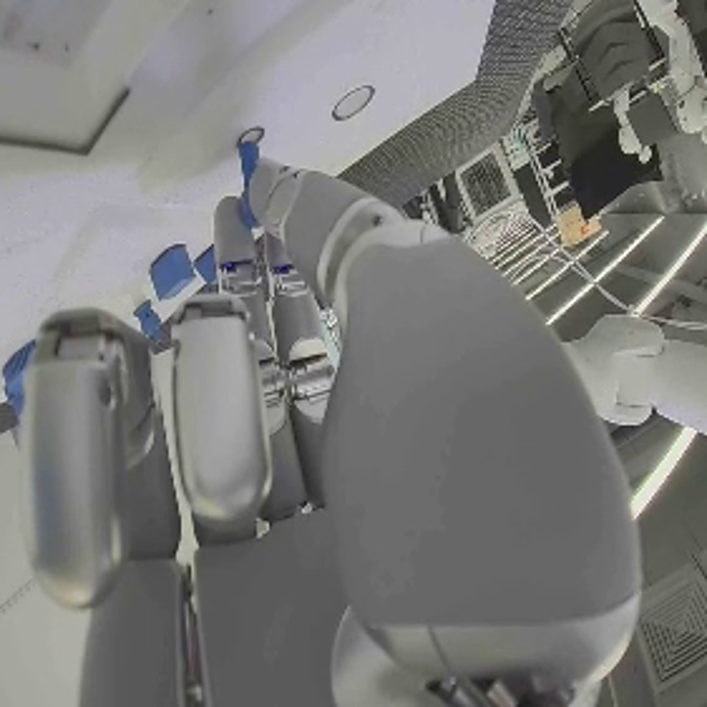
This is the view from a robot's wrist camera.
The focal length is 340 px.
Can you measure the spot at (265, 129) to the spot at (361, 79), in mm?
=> About 43 mm
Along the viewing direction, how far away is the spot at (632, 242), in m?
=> About 2.542 m
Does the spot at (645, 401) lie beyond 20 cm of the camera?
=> Yep
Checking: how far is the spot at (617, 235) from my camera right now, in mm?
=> About 2762 mm
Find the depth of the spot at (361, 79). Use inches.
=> About 4.7 in
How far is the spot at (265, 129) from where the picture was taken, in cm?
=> About 11.9 cm
